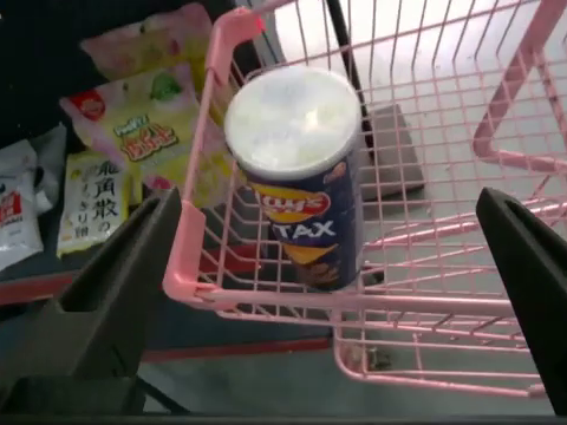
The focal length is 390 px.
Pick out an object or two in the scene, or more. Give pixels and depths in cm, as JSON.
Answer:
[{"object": "can", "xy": [299, 177], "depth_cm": 17.9}]

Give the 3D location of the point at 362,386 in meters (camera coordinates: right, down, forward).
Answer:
(0.175, 0.390, 0.855)

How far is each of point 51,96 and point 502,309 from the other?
742mm

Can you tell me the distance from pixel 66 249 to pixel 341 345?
1.764 feet

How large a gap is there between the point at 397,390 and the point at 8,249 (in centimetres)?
79.5

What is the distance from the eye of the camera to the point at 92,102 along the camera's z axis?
0.463 metres

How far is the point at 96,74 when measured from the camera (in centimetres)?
62.8

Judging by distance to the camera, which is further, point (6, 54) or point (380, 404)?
point (380, 404)

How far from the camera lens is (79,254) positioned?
605 millimetres

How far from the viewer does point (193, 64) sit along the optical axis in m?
0.495

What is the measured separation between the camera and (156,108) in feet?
1.464

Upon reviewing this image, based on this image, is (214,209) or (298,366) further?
(298,366)

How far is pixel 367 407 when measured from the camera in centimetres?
84.4

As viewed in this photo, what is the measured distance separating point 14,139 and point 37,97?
149mm

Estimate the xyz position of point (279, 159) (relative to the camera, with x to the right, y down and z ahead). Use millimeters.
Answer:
(-2, -24, 179)

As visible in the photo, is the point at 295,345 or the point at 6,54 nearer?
the point at 6,54

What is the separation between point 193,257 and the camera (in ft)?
0.930

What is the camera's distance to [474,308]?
205 millimetres
